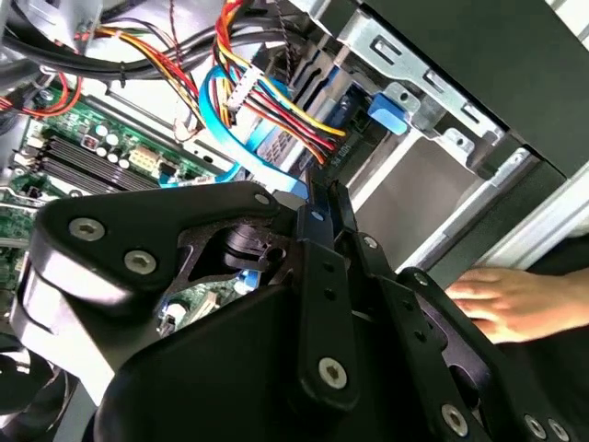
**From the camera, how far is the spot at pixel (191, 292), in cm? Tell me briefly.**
The spot at pixel (191, 292) has a depth from the camera of 38.5 centimetres.

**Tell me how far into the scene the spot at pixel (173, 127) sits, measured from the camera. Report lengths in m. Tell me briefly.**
The range from the camera to the spot at pixel (173, 127) is 0.298 metres.

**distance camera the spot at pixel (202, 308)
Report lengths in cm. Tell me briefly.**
Along the camera's viewing axis, the spot at pixel (202, 308) is 38.6 centimetres out.

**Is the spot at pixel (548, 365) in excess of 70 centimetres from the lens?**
No.

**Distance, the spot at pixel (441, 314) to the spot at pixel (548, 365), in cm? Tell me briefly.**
Between the spot at pixel (441, 314) and the spot at pixel (548, 365), the distance is 54.9 centimetres.

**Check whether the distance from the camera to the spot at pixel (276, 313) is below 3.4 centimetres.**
No.

